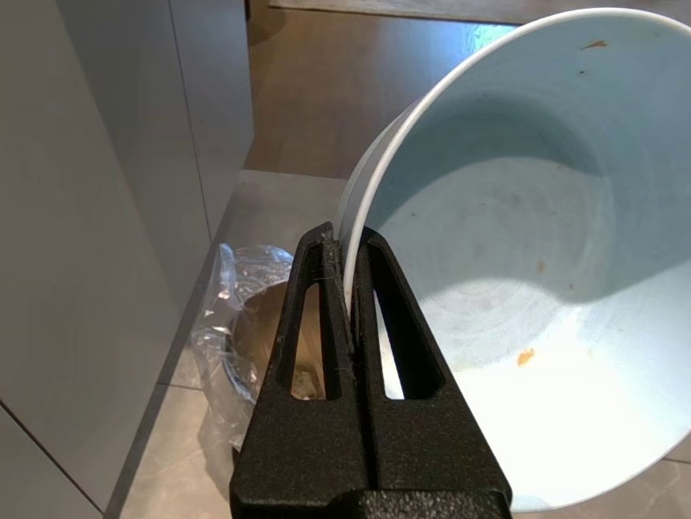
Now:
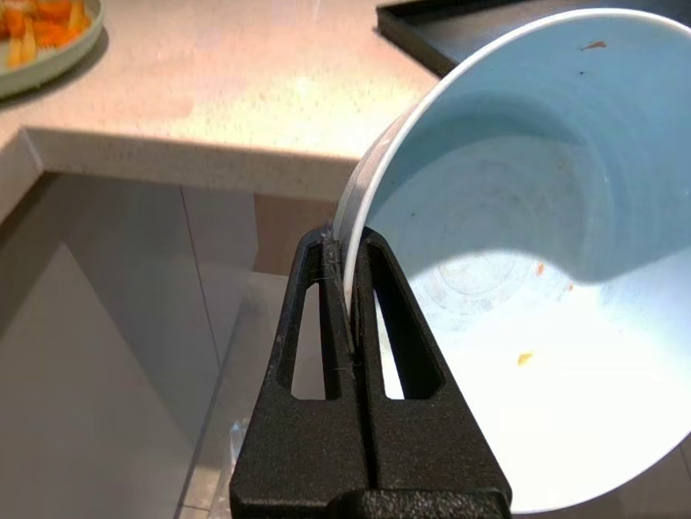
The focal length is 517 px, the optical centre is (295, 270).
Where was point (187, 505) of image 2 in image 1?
[174, 384]
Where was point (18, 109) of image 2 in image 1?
out of view
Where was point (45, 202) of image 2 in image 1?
out of view
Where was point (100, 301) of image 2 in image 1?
[63, 3]
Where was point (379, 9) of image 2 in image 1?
out of view
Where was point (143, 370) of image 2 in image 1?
[119, 154]
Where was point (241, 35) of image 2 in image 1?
out of view
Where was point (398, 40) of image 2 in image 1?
out of view
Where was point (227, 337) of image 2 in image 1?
[219, 212]
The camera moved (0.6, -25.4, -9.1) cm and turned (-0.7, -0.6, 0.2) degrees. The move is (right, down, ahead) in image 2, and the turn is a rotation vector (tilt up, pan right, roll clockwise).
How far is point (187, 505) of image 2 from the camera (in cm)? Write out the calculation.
Match in image 1: (174, 384)
Lens distortion: small
With the camera's turn undone = (174, 384) rotated by (0.7, 0.6, -0.2) degrees = (180, 378)
Parallax in y = 378 - 505 = -127 px
Pixels from centre = 378 - 270 = 108 px
Depth = (focal length * move down - pixels from centre * move ahead) / parallax = (517 * (-25.4) - 108 * (-9.1)) / (-127) = (-13131.8 - (-982.8)) / (-127) = -12149 / (-127) = 95.7 cm
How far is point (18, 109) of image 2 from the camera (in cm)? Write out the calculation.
Match in image 1: out of view, so can't triangulate
Estimated depth: about 35.1 cm
